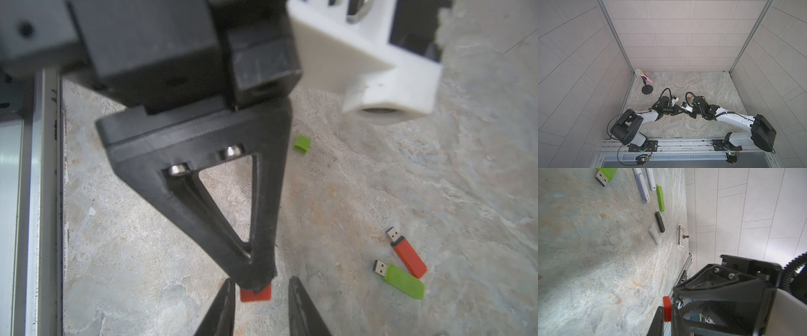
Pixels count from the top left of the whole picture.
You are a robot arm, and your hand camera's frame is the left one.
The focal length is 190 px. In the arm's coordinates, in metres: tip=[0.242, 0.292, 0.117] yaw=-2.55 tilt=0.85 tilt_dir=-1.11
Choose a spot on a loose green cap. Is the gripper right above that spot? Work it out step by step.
Loose green cap: at (302, 143)
Going straight down, the gripper lands at: (262, 285)
Gap right in the picture ≈ 0.063 m
Gap up in the picture ≈ 0.136 m
Picture right, in the arm's axes = (cos(yaw), sin(yaw)) = (cos(-2.55), sin(-2.55)) = (-0.830, -0.558)
Picture up, in the arm's axes = (-sin(yaw), cos(yaw)) = (0.558, -0.830)
Move = gap right · picture right + gap up · picture up = 0.063 · (-0.830, -0.558) + 0.136 · (0.558, -0.830) = (0.024, -0.148) m
Target = tip + move = (0.242, 0.292) + (0.024, -0.148) = (0.266, 0.144) m
Length of the move = √(0.024² + (-0.148)²) = 0.150 m
Lined up (within 0.02 m)? 0.150 ≥ 0.02, so no
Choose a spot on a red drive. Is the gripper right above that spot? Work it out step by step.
Red drive: at (408, 252)
Going straight down, the gripper lands at: (262, 285)
Gap right in the picture ≈ 0.180 m
Gap up in the picture ≈ 0.019 m
Picture right, in the arm's axes = (cos(yaw), sin(yaw)) = (cos(-2.55), sin(-2.55)) = (-0.830, -0.558)
Picture up, in the arm's axes = (-sin(yaw), cos(yaw)) = (0.558, -0.830)
Move = gap right · picture right + gap up · picture up = 0.180 · (-0.830, -0.558) + 0.019 · (0.558, -0.830) = (-0.139, -0.116) m
Target = tip + move = (0.242, 0.292) + (-0.139, -0.116) = (0.103, 0.176) m
Length of the move = √((-0.139)² + (-0.116)²) = 0.181 m
Lined up (within 0.02 m)? 0.181 ≥ 0.02, so no
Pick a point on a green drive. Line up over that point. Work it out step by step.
Green drive: at (404, 280)
Going straight down, the gripper lands at: (262, 285)
Gap right in the picture ≈ 0.168 m
Gap up in the picture ≈ -0.008 m (measured parallel to the ground, though from here the point appears above the landing spot)
Picture right, in the arm's axes = (cos(yaw), sin(yaw)) = (cos(-2.55), sin(-2.55)) = (-0.830, -0.558)
Picture up, in the arm's axes = (-sin(yaw), cos(yaw)) = (0.558, -0.830)
Move = gap right · picture right + gap up · picture up = 0.168 · (-0.830, -0.558) + (-0.008) · (0.558, -0.830) = (-0.144, -0.087) m
Target = tip + move = (0.242, 0.292) + (-0.144, -0.087) = (0.098, 0.205) m
Length of the move = √((-0.144)² + (-0.087)²) = 0.168 m
Lined up to begin with (within 0.02 m)? 0.168 ≥ 0.02, so no
